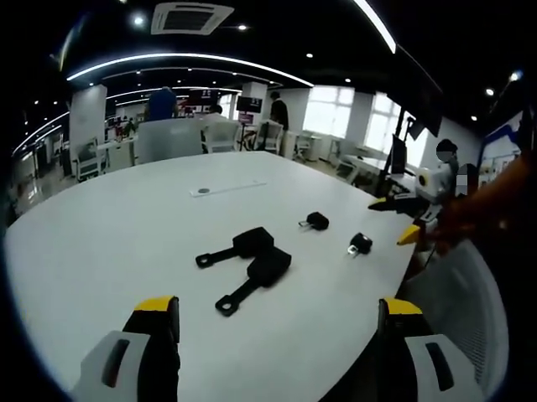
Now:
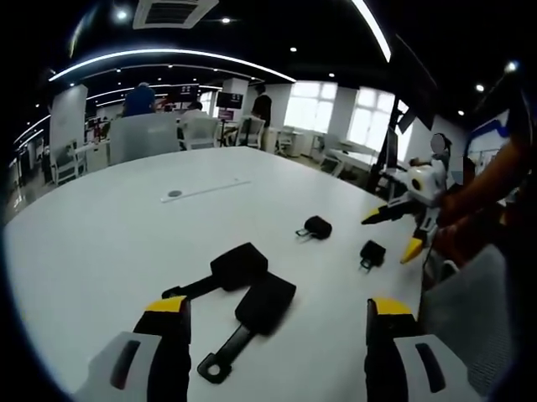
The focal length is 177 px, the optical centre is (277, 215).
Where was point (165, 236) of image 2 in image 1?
[197, 221]
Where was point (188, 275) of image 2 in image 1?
[214, 249]
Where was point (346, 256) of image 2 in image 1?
[338, 244]
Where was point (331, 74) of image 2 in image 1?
[347, 80]
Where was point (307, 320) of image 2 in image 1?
[298, 282]
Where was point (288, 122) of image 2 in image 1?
[307, 126]
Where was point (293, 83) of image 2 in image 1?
[311, 87]
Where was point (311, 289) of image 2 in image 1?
[307, 263]
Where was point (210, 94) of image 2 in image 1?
[229, 97]
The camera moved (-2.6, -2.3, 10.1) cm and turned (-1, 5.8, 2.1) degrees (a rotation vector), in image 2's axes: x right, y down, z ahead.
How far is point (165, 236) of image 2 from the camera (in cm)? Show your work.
Match in image 1: (197, 221)
Lens distortion: too large to triangulate
Estimated depth ≈ 28.0 cm
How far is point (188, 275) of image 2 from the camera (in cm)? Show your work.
Match in image 1: (214, 249)
Lens distortion: too large to triangulate
Estimated depth ≈ 22.2 cm
